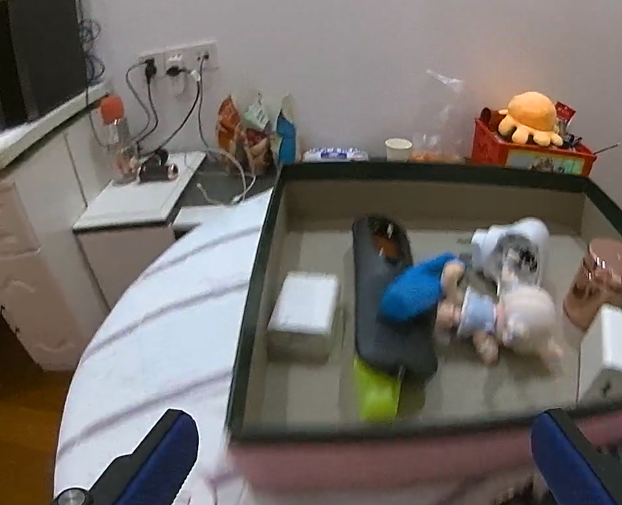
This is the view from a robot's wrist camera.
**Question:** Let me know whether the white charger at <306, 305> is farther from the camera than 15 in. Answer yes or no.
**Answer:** no

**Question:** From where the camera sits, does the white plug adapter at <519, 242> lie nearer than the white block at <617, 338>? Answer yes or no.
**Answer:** no

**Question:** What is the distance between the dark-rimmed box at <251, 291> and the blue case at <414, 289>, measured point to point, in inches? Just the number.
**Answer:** 3.4

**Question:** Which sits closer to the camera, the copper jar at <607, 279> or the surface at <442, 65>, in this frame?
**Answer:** copper jar at <607, 279>

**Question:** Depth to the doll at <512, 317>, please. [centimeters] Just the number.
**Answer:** 20.3

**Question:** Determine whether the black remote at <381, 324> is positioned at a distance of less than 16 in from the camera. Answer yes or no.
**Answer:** yes

